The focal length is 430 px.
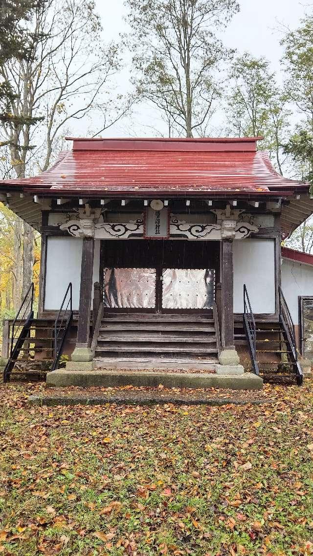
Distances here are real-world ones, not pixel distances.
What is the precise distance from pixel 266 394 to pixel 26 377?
4.93 meters

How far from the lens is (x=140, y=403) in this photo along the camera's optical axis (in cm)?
696

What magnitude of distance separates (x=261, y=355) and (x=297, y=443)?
461 centimetres

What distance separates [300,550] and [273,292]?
22.4ft

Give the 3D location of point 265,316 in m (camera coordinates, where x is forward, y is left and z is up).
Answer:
(10.05, -2.55, -0.90)

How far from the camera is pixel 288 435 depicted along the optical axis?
5.88 m

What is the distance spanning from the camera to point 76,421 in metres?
6.35

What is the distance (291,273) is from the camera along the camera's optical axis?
11.8 meters

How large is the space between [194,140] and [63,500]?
427 inches

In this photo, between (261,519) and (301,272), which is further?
(301,272)

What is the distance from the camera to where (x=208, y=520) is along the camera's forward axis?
4.18 m

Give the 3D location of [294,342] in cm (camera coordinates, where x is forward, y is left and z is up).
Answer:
(919, -295, -137)

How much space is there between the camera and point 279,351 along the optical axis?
899 centimetres

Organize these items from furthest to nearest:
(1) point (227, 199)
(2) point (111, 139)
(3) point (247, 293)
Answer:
(2) point (111, 139) > (3) point (247, 293) > (1) point (227, 199)

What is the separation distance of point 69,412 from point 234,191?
16.5 ft

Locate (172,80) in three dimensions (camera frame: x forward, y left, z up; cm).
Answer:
(2291, -87, 1051)

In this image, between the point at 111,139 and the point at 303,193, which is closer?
the point at 303,193

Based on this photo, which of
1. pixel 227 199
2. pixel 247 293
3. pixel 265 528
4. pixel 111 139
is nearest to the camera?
pixel 265 528

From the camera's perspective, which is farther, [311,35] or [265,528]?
[311,35]

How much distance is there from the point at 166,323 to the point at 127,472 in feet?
17.7

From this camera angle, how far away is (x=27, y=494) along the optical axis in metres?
4.55

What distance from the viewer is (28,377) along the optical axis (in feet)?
29.8

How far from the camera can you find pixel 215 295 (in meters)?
10.5
